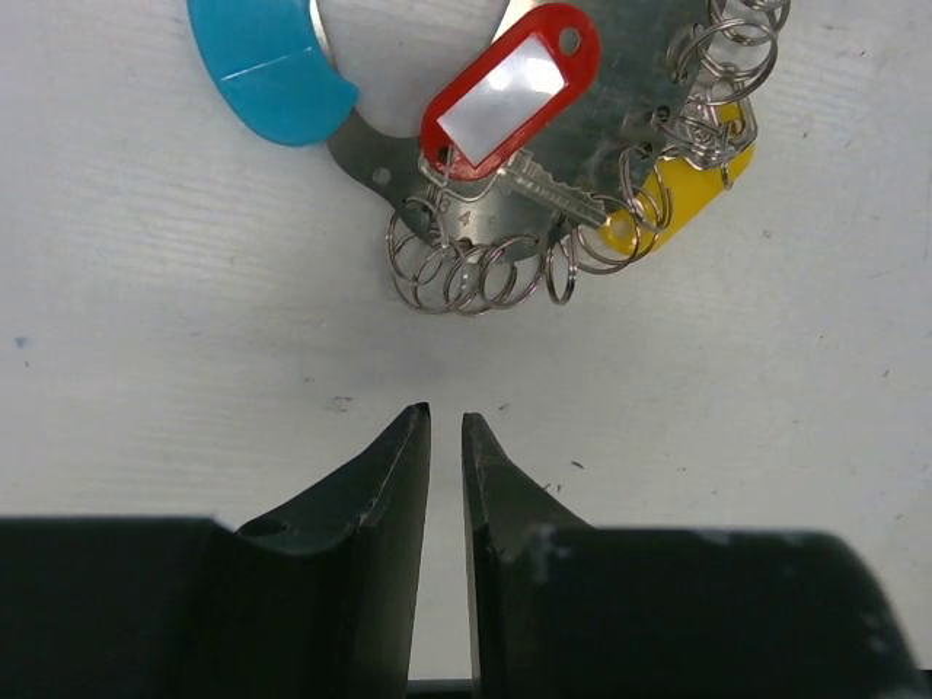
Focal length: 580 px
To bring the red tag @ (539, 69) toward the yellow tag @ (693, 188), should the gripper drag it rightward in the image? Yes
To grab the red tag @ (539, 69) from the side while staying clear of the yellow tag @ (693, 188), approach from its left or right side, camera's view? Left
In top-left-origin pixel coordinates, is the y of the yellow tag @ (693, 188) minus the y of the red tag @ (539, 69) negative or positive? Positive
Turn the image a quarter turn anticlockwise: which of the yellow tag @ (693, 188) or the red tag @ (539, 69) is then nearer the right-hand edge? The yellow tag
